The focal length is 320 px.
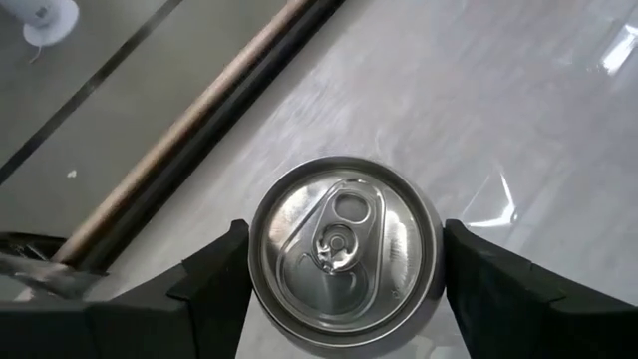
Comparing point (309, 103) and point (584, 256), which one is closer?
point (584, 256)

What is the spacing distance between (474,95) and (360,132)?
88mm

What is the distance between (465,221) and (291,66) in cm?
18.3

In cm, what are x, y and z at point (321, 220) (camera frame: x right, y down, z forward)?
(0.0, 1.2, 9.9)

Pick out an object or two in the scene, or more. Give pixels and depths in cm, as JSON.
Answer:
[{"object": "silver-and-blue soda can", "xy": [343, 248], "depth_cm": 9.6}]

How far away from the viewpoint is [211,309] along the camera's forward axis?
0.225ft

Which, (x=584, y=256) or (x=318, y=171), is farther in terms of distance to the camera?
(x=584, y=256)

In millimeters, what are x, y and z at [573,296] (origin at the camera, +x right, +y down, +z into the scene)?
(48, 22, 60)

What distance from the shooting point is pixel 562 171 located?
0.210 m

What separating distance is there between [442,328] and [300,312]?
0.141 metres

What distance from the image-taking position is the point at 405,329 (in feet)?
0.293

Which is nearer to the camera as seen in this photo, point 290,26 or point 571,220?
point 571,220

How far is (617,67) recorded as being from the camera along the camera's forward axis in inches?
8.85

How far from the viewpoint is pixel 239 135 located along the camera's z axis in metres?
0.262

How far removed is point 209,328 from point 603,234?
234mm

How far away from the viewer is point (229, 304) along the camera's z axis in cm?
7.8

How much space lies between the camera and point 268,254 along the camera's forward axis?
99 mm

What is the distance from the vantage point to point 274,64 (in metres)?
0.266
